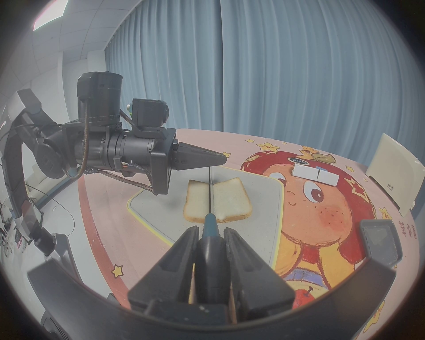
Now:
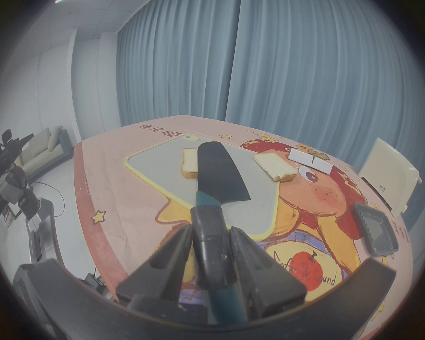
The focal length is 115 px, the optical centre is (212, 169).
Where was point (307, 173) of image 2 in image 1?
[313, 191]
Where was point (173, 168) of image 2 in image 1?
[175, 212]
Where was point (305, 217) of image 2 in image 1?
[306, 252]
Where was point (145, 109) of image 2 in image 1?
hidden
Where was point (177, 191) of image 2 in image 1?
hidden
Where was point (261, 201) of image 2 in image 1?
[263, 243]
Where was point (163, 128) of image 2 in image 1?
hidden
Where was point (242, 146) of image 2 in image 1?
[242, 167]
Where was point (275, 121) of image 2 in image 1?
[275, 120]
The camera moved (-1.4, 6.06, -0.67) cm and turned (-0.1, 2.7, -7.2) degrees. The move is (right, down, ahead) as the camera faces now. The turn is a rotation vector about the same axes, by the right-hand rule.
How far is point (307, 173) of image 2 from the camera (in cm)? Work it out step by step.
Same point in image 1: (313, 191)
Lens distortion: too large to triangulate
Estimated depth ≈ 20.2 cm
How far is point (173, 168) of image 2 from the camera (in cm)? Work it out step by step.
Same point in image 1: (175, 212)
Lens distortion: small
Corrected for the turn = (175, 212) rotated by (0.1, -2.7, 7.2) degrees = (164, 207)
Disparity in y = 207 - 168 = 39 px
Pixels from centre = 207 - 169 = 38 px
Depth = (focal length · move down - pixels from centre · move ahead) / disparity = (115 · 6.06 - 38 · (-0.67)) / 39 = (696.9 - (-25.46)) / 39 = 722.36 / 39 = 18.5 cm
